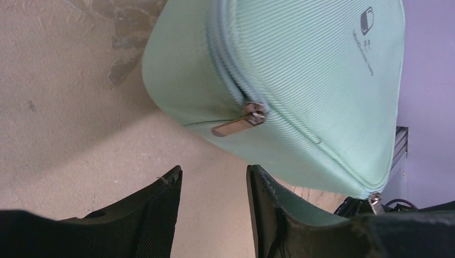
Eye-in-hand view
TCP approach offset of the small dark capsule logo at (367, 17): 127 mm
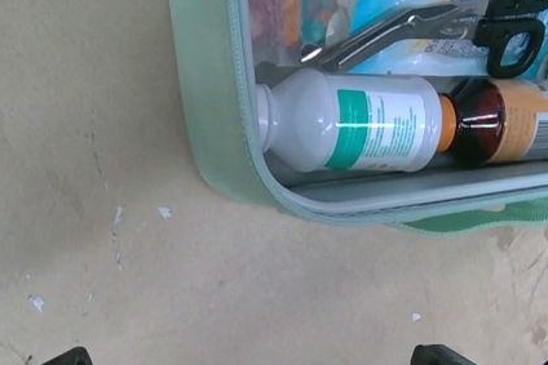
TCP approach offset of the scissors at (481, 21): 186 mm
